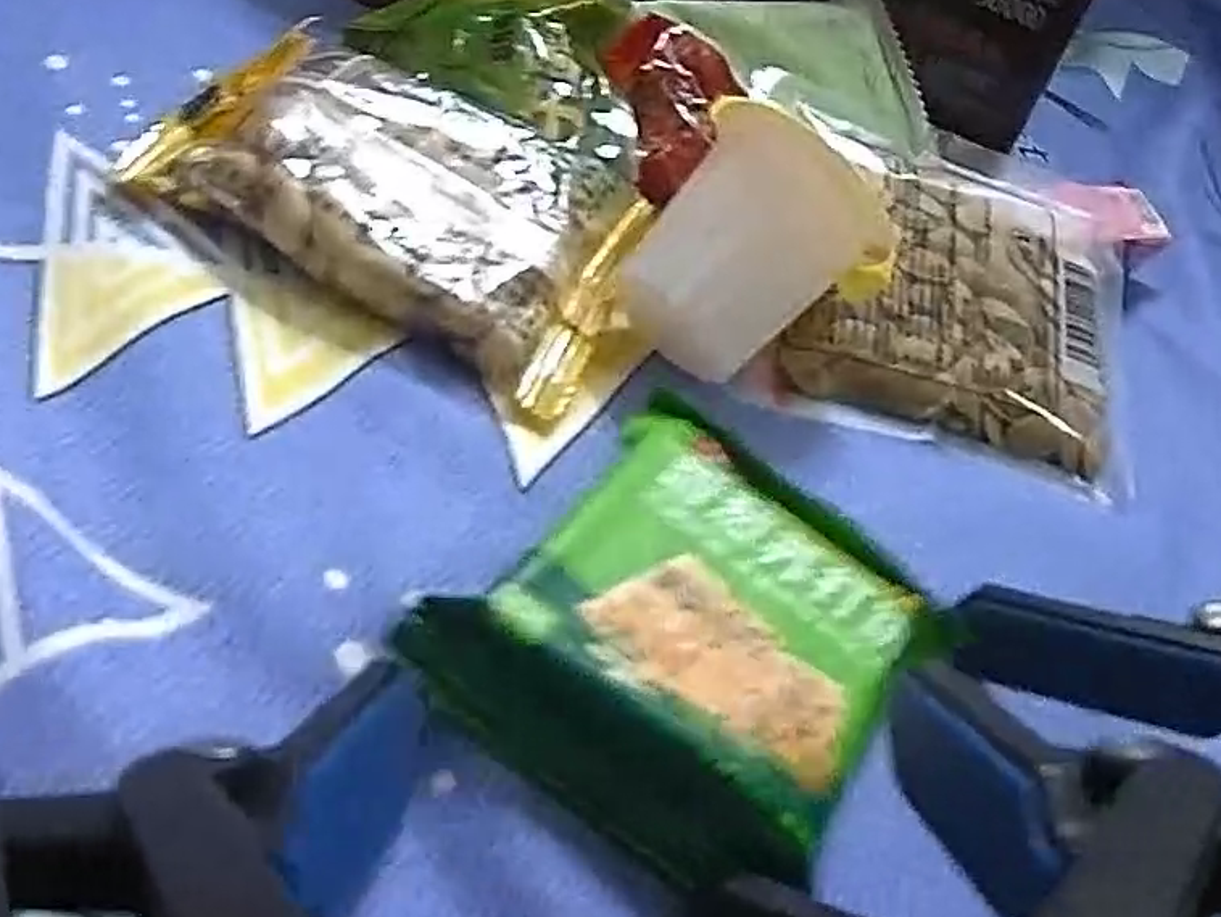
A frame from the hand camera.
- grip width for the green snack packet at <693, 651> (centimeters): 5
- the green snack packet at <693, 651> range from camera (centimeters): 16
